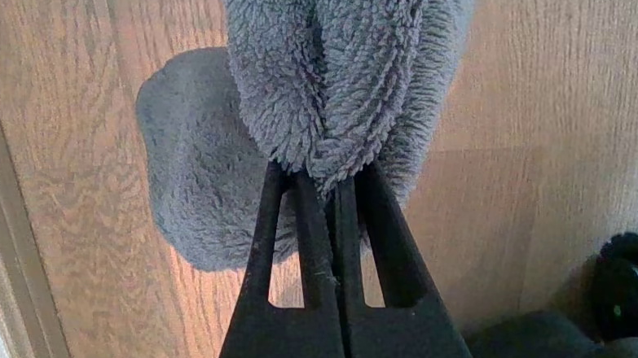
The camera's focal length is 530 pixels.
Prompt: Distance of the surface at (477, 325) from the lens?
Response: 59.8 centimeters

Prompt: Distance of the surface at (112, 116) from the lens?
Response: 45.7 centimeters

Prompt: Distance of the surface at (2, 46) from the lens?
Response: 42.0 centimeters

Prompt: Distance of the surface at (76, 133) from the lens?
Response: 46.0 centimeters

